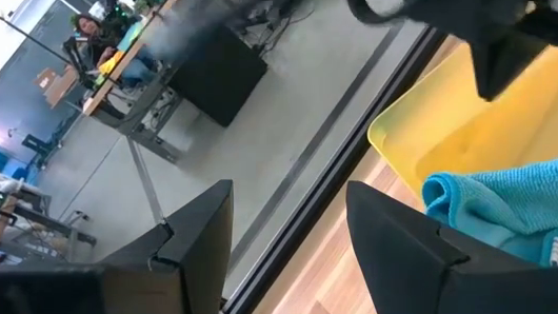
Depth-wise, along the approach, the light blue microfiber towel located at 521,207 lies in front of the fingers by eight centimetres.
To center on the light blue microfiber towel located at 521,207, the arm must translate right.
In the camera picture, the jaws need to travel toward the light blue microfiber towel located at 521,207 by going down.
